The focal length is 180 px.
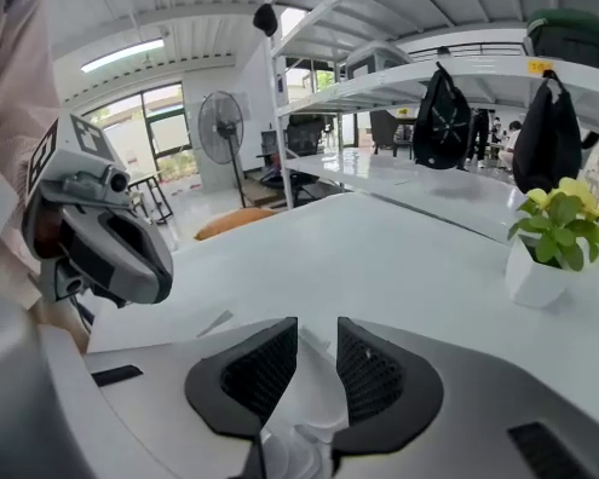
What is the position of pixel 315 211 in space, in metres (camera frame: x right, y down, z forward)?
(0.038, -0.070, 0.441)

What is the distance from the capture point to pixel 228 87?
3.05 metres

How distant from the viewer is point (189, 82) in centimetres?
268.9

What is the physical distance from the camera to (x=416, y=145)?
1.291ft

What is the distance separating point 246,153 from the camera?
3.67 meters

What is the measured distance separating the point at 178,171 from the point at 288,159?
3.22m

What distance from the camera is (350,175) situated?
0.74m

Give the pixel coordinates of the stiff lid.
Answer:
(298,423)

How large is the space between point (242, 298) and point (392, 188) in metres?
0.57

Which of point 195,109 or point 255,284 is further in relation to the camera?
point 195,109

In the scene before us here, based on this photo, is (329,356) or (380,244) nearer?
(329,356)

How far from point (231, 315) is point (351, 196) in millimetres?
427

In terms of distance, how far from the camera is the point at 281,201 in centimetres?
228.9

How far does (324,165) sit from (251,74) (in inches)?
157.74

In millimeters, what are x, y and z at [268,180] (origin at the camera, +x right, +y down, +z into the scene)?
(-317, -579, 1754)

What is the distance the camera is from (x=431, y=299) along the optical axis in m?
0.18

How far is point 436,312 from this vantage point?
16.4 centimetres

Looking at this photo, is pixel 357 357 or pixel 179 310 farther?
pixel 179 310
